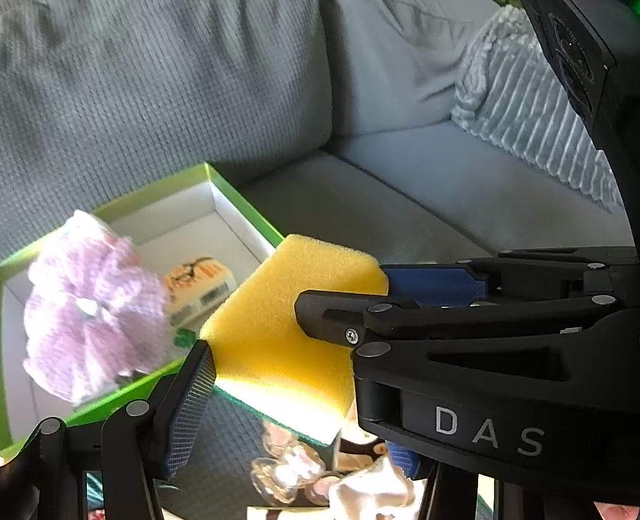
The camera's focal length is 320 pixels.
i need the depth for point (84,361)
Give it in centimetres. about 14.6 centimetres
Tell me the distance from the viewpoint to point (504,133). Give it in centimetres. about 54.9 centimetres
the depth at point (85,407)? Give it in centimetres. about 13.7 centimetres
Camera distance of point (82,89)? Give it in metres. about 0.204 metres
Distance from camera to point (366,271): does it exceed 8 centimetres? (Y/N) Y
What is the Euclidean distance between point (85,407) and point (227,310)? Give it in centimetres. about 12.7 centimetres
